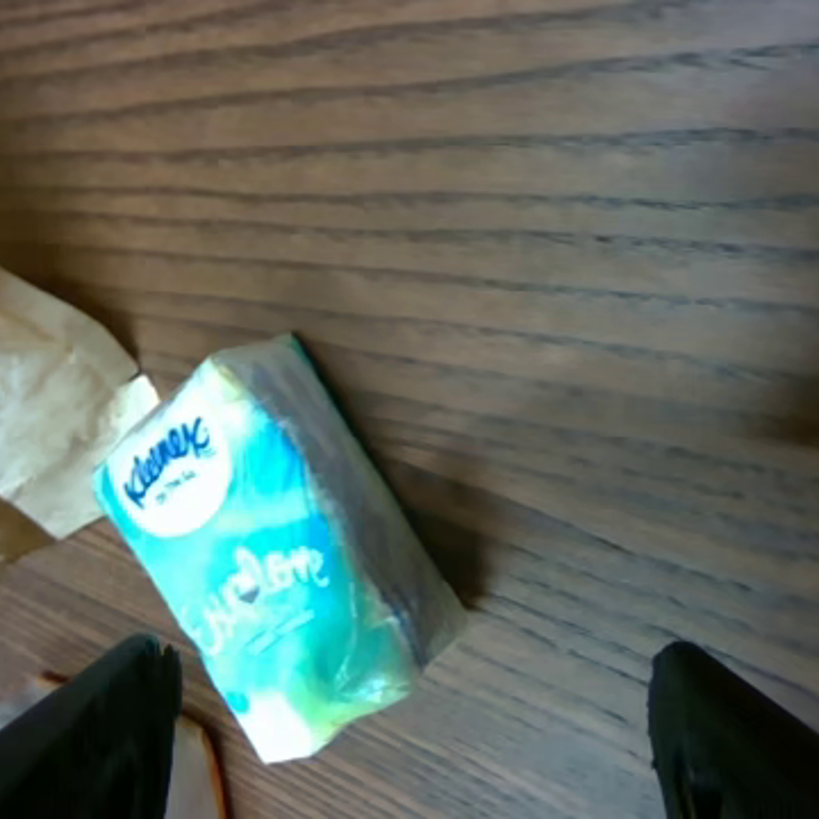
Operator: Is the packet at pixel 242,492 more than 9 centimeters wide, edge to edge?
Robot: No
